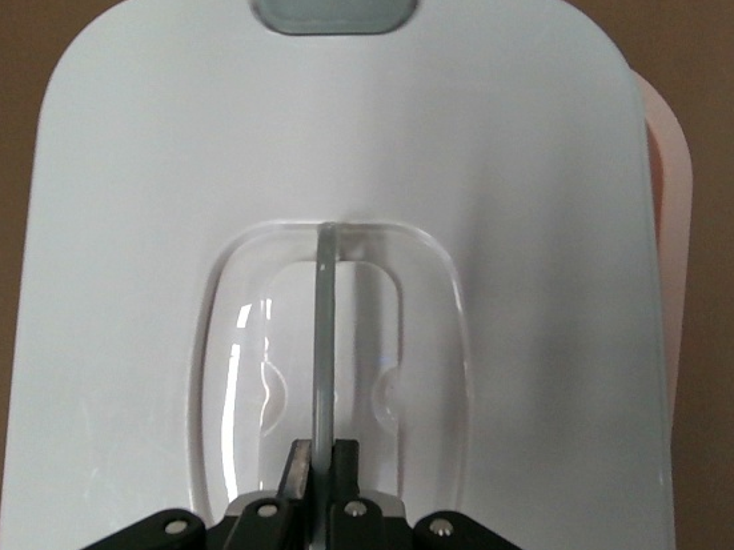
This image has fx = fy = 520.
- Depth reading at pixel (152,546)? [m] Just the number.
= 0.101
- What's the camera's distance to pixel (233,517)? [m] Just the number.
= 0.120
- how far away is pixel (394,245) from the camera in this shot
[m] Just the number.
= 0.185
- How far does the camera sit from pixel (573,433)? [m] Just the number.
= 0.172
